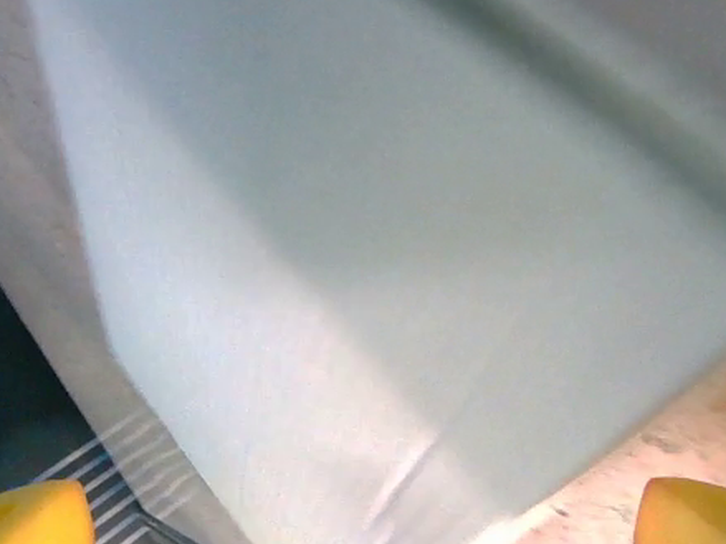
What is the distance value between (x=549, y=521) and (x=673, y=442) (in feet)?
0.149

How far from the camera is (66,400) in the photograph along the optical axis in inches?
26.77

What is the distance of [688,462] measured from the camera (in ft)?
0.338

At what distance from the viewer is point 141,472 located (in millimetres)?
532

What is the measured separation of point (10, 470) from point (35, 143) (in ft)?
1.600

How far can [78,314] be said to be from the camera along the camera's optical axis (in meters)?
0.403

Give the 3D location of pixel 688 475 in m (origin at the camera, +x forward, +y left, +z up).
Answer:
(0.104, -0.053, -0.033)

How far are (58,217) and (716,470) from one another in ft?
1.005

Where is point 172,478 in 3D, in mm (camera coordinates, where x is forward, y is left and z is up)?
(440, 130, -142)

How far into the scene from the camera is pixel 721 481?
0.100 m

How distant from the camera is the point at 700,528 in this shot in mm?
78

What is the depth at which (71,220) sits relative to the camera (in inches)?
12.00

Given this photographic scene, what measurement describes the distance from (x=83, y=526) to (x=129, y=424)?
0.398m

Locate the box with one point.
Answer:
(401, 250)

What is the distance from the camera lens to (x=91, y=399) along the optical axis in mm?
540
